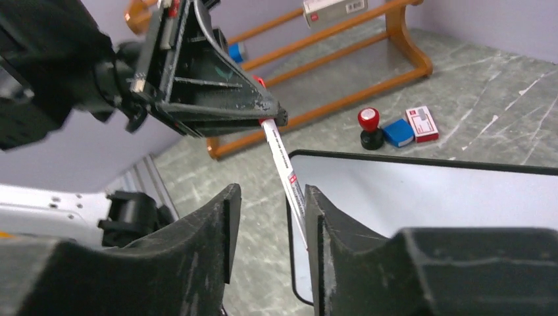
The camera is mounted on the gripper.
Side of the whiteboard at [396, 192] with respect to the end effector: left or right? right
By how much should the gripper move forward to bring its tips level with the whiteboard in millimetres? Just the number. 71
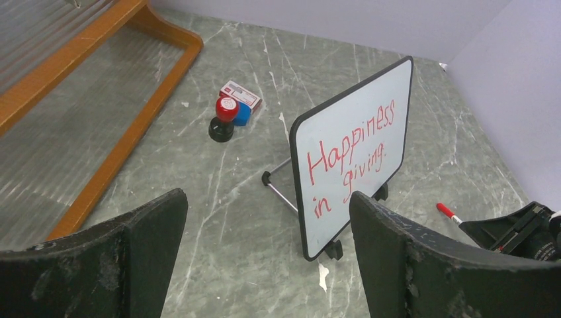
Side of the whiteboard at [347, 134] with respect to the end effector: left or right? right
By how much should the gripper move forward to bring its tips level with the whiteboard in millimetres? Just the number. 175
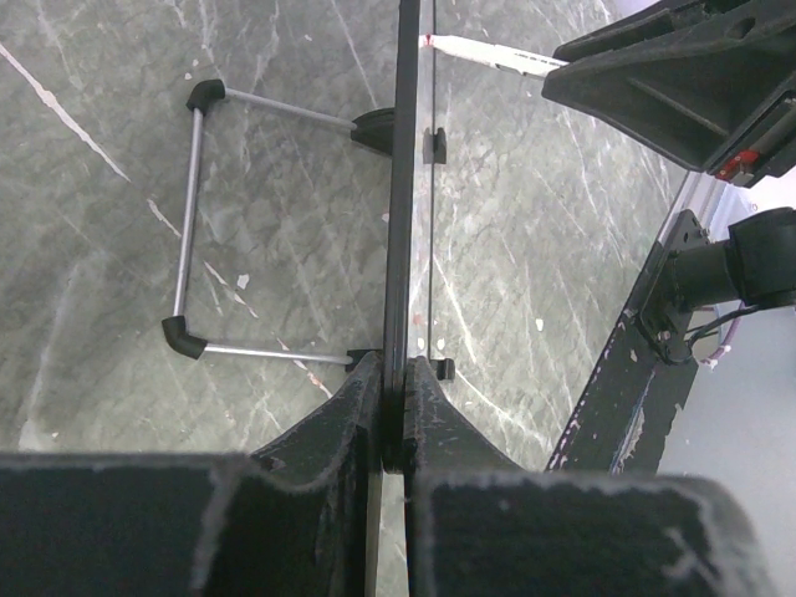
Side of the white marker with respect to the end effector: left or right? right
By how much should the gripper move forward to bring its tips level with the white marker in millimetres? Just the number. 154
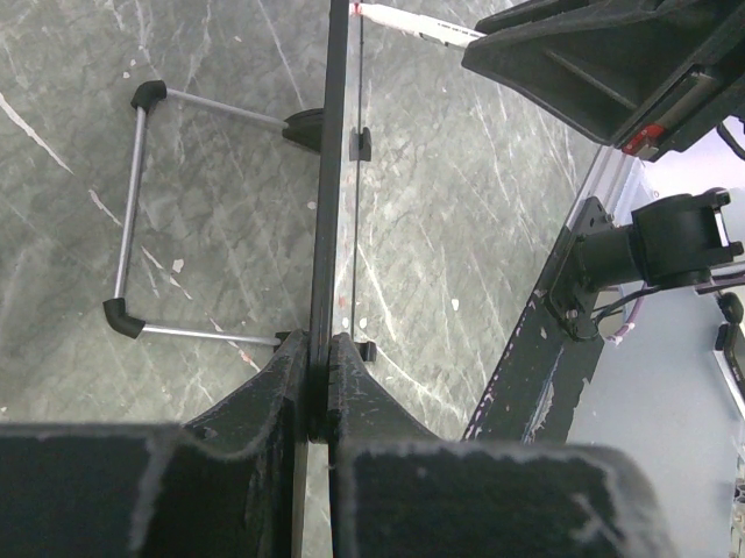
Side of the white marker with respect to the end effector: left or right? right
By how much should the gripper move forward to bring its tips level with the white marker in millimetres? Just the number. 158
